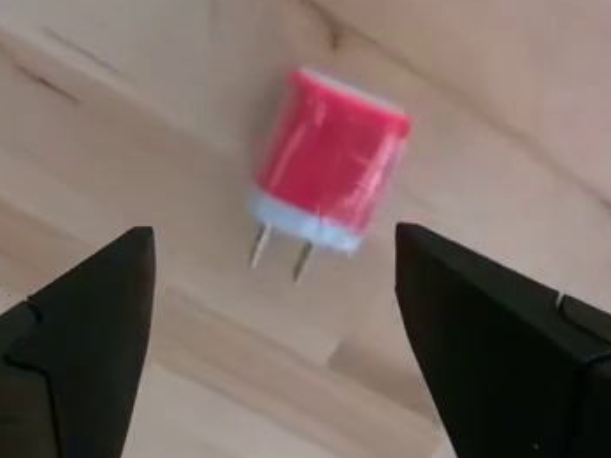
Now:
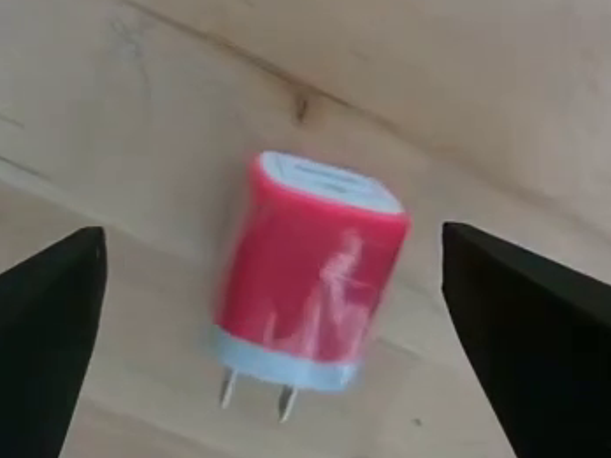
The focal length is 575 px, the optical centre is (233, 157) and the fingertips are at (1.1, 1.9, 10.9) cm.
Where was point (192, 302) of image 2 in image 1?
[230, 175]
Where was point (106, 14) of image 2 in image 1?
out of view
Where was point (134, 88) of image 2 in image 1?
[203, 9]
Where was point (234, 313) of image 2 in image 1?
[272, 178]
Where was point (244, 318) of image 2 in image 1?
[280, 183]
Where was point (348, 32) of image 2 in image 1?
out of view
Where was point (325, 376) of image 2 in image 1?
[341, 237]
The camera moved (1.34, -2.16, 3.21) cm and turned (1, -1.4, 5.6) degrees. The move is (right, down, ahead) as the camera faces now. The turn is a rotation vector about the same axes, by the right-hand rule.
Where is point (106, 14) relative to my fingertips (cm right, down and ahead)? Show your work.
In image 1: out of view, so can't triangulate
Estimated depth ~ 11.8 cm
Right of the camera = (x - centre x) * depth / focal length = (106 - 233) * 11.8 / 575 = -2.6 cm
Down from the camera = (y - centre y) * depth / focal length = (14 - 157) * 11.8 / 575 = -2.9 cm
From the fingertips = (right, down, depth) - fingertips = (-2.6, -2.9, 11.8) - (1.1, 1.9, 10.9) = (-3.7, -4.8, 0.9) cm
Between the fingers? no
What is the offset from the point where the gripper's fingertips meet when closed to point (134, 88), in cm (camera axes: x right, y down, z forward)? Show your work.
In image 1: (203, 9)
Lens distortion: small
Corrected for the turn = (203, 9) rotated by (-1, 1.4, -5.6) degrees = (203, 23)
Disparity in x = 203 - 134 = 69 px
Pixels from centre = 203 - 233 = -30 px
Depth = (focal length * move right - pixels from centre * move ahead) / disparity = (575 * 1.34 - (-30) * 3.21) / 69 = (770.5 - (-96.3)) / 69 = 866.8 / 69 = 12.6 cm
Right of the camera = (x - centre x) * depth / focal length = (134 - 233) * 12.6 / 575 = -2.2 cm
Down from the camera = (y - centre y) * depth / focal length = (88 - 157) * 12.6 / 575 = -1.5 cm
From the fingertips = (right, down, depth) - fingertips = (-2.2, -1.5, 12.6) - (1.1, 1.9, 10.9) = (-3.3, -3.4, 1.7) cm
Between the fingers? no
